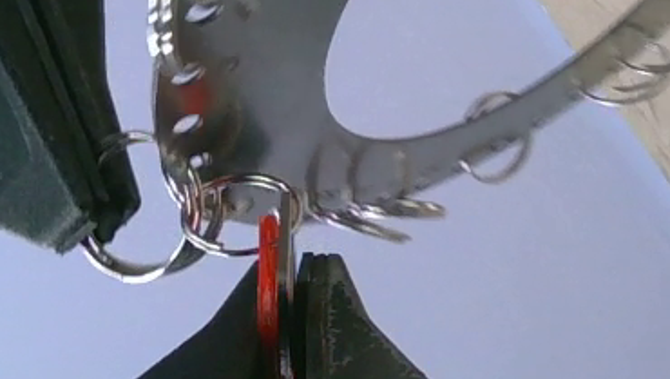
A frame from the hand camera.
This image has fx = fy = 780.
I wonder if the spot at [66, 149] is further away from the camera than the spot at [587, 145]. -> no
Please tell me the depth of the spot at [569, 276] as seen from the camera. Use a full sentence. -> Along the camera's viewing axis, the spot at [569, 276] is 686 millimeters out.
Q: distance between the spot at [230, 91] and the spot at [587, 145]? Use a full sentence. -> The vector from the spot at [230, 91] to the spot at [587, 145] has a length of 628 millimeters.
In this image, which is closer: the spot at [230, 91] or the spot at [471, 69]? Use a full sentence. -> Of the spot at [230, 91] and the spot at [471, 69], the shallower in depth is the spot at [230, 91].
